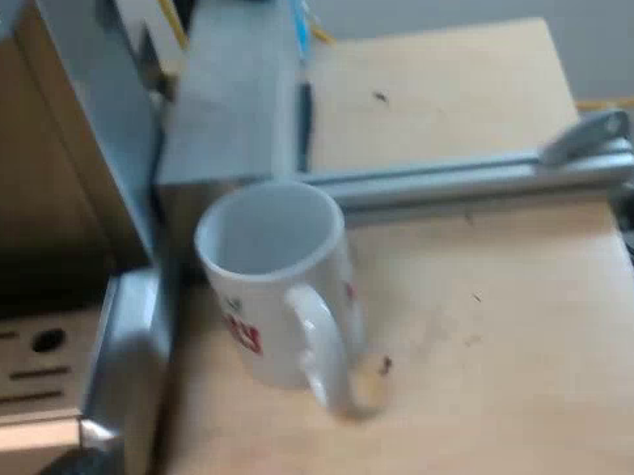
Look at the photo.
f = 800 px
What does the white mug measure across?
Approximately 0.077 metres.
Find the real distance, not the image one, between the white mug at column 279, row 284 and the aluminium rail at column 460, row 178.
Approximately 0.195 metres.
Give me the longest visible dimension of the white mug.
Approximately 0.123 metres.
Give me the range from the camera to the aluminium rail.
Approximately 0.557 metres.
